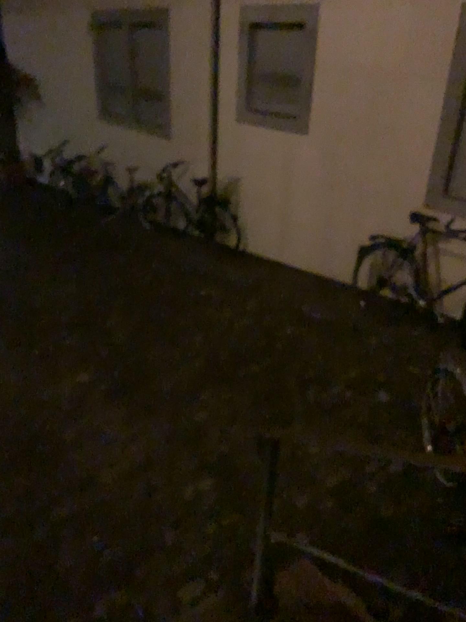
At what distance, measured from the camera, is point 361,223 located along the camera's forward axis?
16.4 feet

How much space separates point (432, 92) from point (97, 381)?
343cm

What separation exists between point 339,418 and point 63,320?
2639 mm

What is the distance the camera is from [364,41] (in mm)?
4520

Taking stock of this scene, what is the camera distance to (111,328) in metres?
4.59

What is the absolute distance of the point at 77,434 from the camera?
327cm

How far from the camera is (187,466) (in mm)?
3008

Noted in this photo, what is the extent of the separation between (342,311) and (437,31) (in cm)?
236

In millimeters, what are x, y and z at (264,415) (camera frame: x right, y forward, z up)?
(213, 3451, -730)

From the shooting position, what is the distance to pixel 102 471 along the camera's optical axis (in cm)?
296

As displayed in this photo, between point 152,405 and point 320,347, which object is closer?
point 152,405

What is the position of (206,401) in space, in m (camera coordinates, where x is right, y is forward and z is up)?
(-0.18, 3.62, -0.66)

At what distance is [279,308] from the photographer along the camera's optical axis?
4945 mm

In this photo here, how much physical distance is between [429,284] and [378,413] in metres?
1.72

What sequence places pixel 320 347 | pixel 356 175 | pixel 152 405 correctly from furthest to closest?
1. pixel 356 175
2. pixel 320 347
3. pixel 152 405

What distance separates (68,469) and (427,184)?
3.52 meters

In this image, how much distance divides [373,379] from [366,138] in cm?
222

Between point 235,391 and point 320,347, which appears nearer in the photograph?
point 235,391

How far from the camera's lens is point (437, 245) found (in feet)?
14.8

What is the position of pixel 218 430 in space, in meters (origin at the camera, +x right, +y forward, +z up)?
(-0.09, 3.32, -0.79)

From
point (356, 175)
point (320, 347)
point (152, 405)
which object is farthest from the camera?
point (356, 175)

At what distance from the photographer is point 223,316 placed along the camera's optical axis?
189 inches
